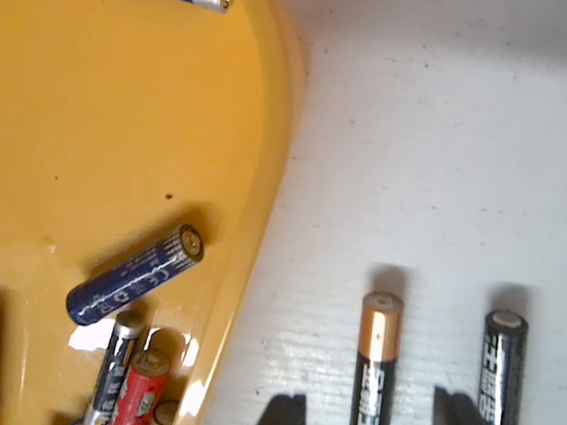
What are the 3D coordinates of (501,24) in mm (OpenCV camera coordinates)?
(68, -54, 152)

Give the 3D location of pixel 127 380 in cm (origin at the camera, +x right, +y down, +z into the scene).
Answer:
(-5.1, 5.1, 20.5)

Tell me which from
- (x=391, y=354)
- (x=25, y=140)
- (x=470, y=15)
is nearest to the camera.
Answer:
(x=470, y=15)

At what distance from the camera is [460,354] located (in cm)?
18.4

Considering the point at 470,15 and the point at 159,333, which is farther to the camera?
the point at 159,333

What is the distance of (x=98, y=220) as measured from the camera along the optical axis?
0.660 feet

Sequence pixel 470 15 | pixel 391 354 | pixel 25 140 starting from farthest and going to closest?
pixel 25 140 > pixel 391 354 > pixel 470 15

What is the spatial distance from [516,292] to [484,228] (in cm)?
2.3

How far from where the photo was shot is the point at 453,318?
18.1 centimetres

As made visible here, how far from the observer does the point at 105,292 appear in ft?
0.64

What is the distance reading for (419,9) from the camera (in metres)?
0.16

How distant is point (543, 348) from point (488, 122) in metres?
0.07

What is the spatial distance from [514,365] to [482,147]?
0.06 m

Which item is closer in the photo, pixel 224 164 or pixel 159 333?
pixel 224 164

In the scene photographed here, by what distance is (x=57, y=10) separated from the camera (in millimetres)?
185

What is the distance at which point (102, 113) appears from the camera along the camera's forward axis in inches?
7.49

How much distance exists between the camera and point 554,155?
15.9 centimetres

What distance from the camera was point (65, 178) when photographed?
20.0 cm

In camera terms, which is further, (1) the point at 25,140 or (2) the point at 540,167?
(1) the point at 25,140

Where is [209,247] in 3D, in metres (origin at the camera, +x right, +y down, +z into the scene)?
(-0.024, 0.010, 0.194)

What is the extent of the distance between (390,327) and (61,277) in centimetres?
11.9

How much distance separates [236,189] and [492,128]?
8.7 centimetres

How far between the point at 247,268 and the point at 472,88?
0.09 metres
